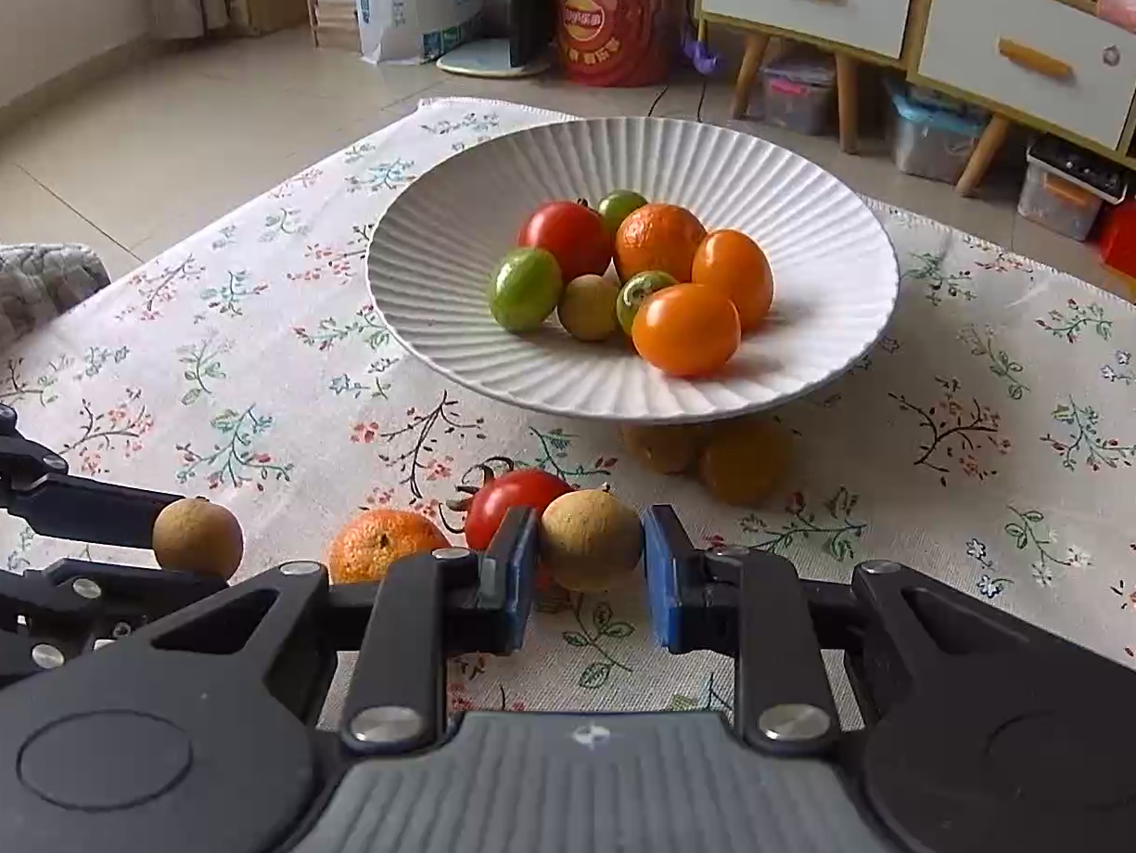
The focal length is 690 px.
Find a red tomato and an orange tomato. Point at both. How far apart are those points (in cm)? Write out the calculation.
Red tomato: at (571, 231), depth ≈ 27.2 cm
Orange tomato: at (684, 331), depth ≈ 21.7 cm
Offset across the image ≈ 5.6 cm
Depth offset = 27.2 - 21.7 = 5.5 cm
Total distance = √(offset across the image² + depth offset²) = √(5.6² + 5.5²) = 7.8 cm
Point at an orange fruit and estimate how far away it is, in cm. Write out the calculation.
Pixel: (731, 261)
Edge pixels: (702, 242), (770, 305)
Apparent size = √((770 - 702)² + (305 - 242)²) = 93 px
Physical size ≈ 3.4 cm
Depth = focal length · physical size / apparent size = 690 · 3.4 / 93 = 25.2 cm
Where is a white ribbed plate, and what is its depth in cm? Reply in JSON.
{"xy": [442, 235], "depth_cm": 28.6}
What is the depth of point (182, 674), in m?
0.055
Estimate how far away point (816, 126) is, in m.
1.158
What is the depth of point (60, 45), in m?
1.496
